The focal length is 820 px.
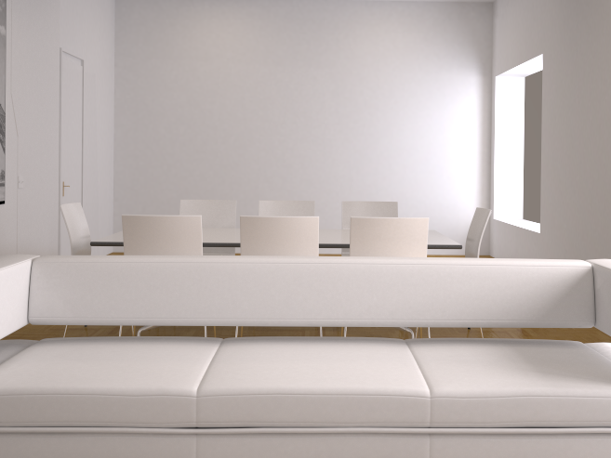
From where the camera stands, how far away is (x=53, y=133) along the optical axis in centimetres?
822

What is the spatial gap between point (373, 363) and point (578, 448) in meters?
0.74

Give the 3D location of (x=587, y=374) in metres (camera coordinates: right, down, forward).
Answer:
(0.97, 0.50, 2.85)

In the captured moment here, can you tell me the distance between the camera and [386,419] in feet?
8.80

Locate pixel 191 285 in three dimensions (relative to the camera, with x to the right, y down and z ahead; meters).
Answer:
(-0.45, 0.22, 3.30)

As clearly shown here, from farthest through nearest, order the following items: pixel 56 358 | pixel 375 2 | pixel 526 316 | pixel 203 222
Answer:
pixel 375 2
pixel 203 222
pixel 526 316
pixel 56 358

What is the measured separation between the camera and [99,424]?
270 centimetres

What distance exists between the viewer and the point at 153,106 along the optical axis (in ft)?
37.0

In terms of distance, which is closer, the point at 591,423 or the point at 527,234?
the point at 591,423

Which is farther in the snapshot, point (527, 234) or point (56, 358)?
point (527, 234)

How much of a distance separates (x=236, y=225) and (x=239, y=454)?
876 cm

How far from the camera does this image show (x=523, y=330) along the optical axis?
623 cm

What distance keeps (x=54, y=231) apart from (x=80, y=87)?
208 centimetres

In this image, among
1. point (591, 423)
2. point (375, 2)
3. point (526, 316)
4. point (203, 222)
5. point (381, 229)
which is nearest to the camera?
point (591, 423)

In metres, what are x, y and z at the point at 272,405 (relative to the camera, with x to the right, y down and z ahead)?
(-0.11, 0.56, 2.68)

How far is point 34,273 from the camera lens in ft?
10.9

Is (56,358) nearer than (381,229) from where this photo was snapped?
Yes

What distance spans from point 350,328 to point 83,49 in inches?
212

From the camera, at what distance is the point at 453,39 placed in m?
11.2

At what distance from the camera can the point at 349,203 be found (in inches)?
275

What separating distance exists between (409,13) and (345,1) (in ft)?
2.95

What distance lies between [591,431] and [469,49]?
9.14 m

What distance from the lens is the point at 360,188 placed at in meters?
11.3
